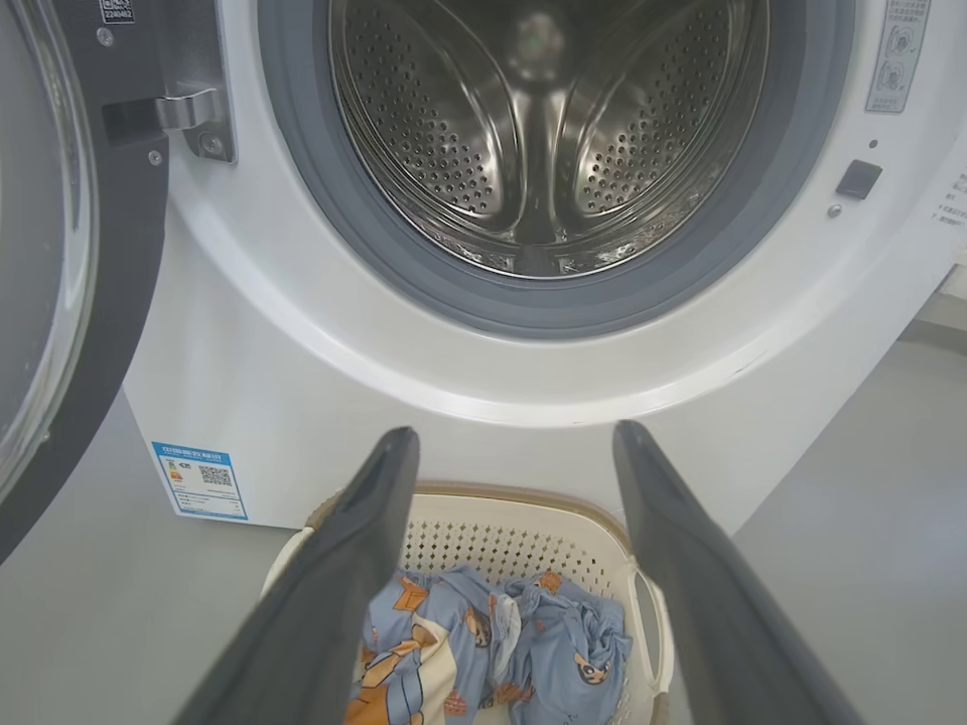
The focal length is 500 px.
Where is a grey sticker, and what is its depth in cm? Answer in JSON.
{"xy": [884, 94], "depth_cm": 27.8}
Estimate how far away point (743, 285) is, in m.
0.355
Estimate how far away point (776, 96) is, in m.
0.291
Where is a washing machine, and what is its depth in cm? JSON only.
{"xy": [338, 172], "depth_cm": 29.8}
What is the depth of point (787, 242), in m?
0.334
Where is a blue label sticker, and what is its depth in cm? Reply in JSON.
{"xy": [199, 476], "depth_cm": 43.8}
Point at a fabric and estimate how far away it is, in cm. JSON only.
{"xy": [562, 688], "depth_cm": 37.2}
